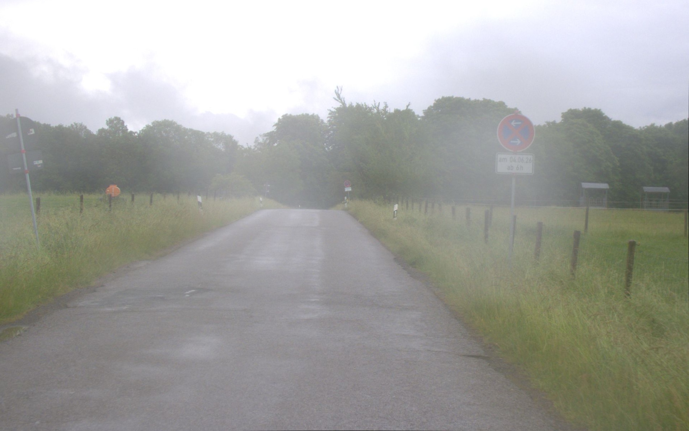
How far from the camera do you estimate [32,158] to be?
21.2 m

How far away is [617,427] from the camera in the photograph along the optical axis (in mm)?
8356

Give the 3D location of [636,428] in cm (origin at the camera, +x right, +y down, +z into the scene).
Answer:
(197, 144, 821)

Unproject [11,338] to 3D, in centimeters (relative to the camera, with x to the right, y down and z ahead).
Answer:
(-379, 145, 1408)

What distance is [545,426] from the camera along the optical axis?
28.2 ft

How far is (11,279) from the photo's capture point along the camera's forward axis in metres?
15.3

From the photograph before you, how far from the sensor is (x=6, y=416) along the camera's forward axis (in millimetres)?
8276

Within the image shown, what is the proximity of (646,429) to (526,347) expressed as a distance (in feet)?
14.9

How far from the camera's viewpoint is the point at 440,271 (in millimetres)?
23324

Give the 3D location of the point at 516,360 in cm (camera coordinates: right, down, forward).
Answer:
(173, 146, 1216)

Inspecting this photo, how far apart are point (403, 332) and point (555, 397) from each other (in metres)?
3.71

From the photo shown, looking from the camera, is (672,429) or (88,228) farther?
(88,228)

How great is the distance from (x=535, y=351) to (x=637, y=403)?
3.59 meters

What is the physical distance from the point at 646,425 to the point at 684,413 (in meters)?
0.83

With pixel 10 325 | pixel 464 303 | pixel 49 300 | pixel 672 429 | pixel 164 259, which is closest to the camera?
pixel 672 429

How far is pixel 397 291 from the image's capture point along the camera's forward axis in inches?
720

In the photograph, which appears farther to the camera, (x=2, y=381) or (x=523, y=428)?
(x=2, y=381)

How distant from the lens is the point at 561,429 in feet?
27.7

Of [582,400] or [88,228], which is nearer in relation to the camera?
[582,400]

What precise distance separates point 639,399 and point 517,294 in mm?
4029

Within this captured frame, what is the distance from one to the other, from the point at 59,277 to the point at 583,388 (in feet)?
30.7

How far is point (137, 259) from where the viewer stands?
23501 mm

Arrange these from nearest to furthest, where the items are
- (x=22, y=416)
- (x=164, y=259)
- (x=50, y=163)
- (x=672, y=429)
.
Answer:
1. (x=672, y=429)
2. (x=22, y=416)
3. (x=50, y=163)
4. (x=164, y=259)
